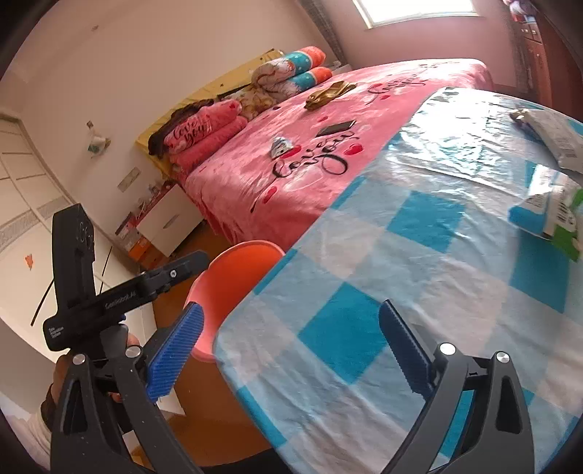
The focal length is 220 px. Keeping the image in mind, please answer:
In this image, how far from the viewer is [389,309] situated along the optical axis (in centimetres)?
9.7

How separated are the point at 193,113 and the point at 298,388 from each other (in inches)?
74.02

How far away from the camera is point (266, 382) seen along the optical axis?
140 mm

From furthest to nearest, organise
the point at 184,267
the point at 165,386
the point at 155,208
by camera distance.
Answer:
the point at 155,208 > the point at 184,267 > the point at 165,386

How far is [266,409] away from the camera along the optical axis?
4.89 inches

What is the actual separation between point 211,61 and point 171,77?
46.2 cm

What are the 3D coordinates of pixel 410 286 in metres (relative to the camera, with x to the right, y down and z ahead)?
(0.081, 0.031, 0.139)

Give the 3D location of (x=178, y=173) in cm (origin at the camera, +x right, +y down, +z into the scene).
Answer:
(-94.4, -55.6, 161.8)

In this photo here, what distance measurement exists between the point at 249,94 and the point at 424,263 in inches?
83.45

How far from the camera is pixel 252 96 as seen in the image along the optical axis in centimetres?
171.2

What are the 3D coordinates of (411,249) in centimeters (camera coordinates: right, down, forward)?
(9.0, 0.6, 15.6)

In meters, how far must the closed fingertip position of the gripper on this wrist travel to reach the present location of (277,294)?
0.062

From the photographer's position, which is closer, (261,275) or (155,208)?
(261,275)

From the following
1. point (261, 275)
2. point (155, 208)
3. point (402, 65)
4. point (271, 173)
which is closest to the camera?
point (261, 275)

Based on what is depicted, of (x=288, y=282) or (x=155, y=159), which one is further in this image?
(x=155, y=159)

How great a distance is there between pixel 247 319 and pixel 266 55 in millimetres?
2822

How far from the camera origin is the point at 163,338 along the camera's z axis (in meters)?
0.075

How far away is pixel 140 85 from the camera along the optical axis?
136.5 centimetres

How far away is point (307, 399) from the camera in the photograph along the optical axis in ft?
0.392

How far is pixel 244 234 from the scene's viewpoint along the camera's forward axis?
80.0cm

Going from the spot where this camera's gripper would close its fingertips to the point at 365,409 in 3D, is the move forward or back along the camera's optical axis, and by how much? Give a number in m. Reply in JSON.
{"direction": "back", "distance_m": 0.029}

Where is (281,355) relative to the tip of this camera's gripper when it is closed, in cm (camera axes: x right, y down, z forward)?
(-1.0, 4.7, 2.1)

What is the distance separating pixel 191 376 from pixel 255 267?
95.3cm

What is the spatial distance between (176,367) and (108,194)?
230.5cm

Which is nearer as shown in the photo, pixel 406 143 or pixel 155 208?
pixel 406 143

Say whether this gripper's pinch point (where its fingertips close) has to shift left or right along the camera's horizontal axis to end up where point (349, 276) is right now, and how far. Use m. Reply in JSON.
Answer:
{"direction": "right", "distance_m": 0.042}

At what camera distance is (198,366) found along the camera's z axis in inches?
38.28
